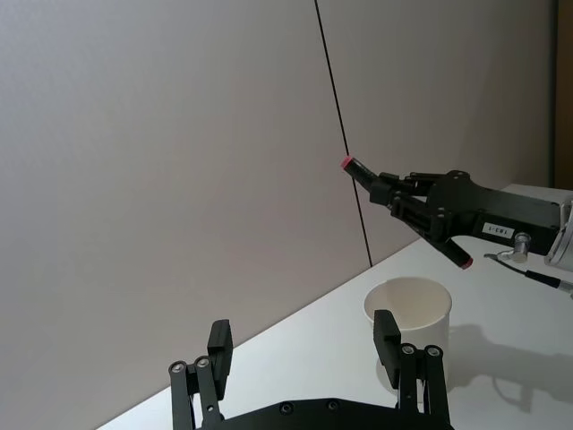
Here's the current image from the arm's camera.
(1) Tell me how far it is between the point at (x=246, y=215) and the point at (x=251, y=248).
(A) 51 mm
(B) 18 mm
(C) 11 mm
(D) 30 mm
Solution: A
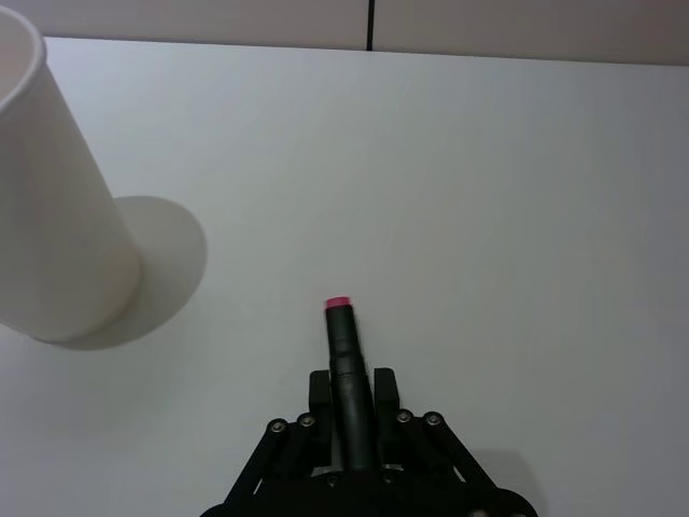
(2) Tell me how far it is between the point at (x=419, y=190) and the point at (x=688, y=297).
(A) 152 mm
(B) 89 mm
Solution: A
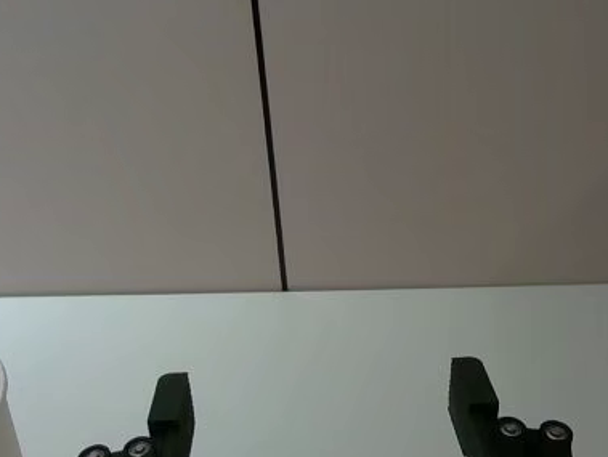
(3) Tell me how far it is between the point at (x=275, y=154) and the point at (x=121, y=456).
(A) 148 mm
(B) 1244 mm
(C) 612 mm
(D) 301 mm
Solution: D
